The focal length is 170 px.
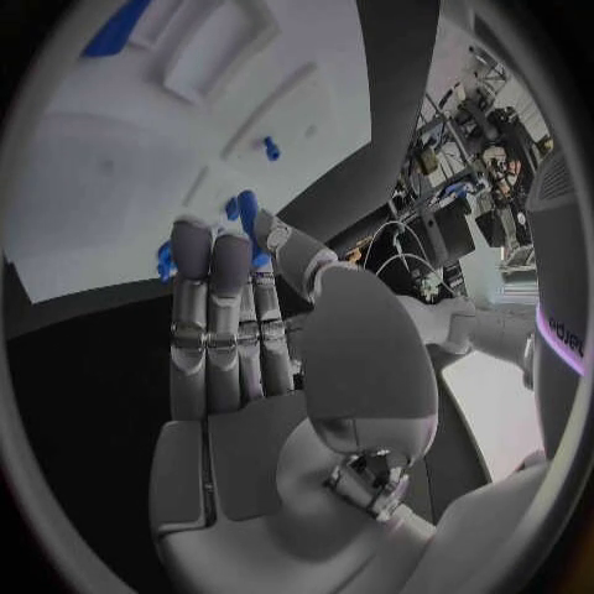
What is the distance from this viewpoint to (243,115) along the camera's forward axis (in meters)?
0.110

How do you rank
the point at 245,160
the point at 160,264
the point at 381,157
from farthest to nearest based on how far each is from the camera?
the point at 381,157
the point at 160,264
the point at 245,160

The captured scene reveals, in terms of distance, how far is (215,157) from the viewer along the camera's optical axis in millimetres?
135

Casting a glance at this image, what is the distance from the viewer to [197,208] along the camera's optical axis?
17.8cm

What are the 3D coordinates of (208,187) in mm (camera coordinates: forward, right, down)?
(161, -96, -100)

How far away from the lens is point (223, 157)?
139mm

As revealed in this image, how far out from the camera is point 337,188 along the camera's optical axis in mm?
324

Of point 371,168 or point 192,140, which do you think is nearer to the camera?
point 192,140

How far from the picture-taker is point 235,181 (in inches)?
6.99

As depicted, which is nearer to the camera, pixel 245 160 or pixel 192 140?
pixel 192 140

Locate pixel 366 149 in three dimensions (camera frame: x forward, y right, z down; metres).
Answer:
(0.228, 0.129, -0.205)

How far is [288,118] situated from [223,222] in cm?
15.5

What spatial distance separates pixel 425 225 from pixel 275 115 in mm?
1169

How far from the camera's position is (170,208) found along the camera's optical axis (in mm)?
152

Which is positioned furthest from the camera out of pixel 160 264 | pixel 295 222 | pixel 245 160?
pixel 295 222

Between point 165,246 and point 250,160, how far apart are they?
0.152 metres

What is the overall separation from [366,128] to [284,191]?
0.497ft

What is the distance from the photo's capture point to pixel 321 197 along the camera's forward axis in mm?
331

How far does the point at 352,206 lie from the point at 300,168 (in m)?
0.304

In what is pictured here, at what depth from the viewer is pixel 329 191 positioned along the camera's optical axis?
32.3cm

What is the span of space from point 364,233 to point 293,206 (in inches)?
47.75

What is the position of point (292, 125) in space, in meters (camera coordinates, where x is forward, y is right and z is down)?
(0.140, 0.001, -0.144)
